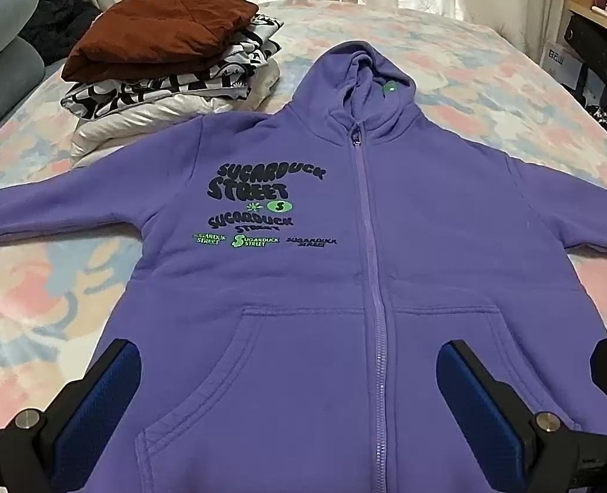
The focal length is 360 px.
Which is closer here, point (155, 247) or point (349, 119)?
point (155, 247)

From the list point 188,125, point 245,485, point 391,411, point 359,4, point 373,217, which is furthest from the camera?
point 359,4

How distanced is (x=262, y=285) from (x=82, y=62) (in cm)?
40.8

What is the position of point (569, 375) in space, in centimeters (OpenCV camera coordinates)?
(24.0, 11.5, 24.4)

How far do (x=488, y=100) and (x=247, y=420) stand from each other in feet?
2.374

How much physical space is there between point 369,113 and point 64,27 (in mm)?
1212

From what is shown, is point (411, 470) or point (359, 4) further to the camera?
point (359, 4)

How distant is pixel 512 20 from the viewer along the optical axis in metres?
0.984

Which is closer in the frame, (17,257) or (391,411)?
(391,411)

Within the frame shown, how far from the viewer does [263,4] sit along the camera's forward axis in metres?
1.124

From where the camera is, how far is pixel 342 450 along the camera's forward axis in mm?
215

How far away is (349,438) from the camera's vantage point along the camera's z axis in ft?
0.724

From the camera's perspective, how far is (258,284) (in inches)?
12.97

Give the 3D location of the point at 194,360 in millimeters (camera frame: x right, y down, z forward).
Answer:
(-84, 90, 264)

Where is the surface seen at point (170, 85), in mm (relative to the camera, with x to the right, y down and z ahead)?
(-183, -224, 441)

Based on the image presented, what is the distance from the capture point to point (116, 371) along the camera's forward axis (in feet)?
0.289

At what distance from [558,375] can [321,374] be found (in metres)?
0.213

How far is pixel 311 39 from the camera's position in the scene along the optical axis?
0.823m

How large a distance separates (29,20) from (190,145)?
111.4 cm

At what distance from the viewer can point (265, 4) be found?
1.123 meters

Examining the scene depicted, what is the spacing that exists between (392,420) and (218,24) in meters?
0.492

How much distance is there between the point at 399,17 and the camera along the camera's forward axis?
1015 mm

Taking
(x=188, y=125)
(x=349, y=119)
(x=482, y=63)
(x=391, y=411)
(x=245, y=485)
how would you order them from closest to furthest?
(x=245, y=485), (x=391, y=411), (x=188, y=125), (x=349, y=119), (x=482, y=63)
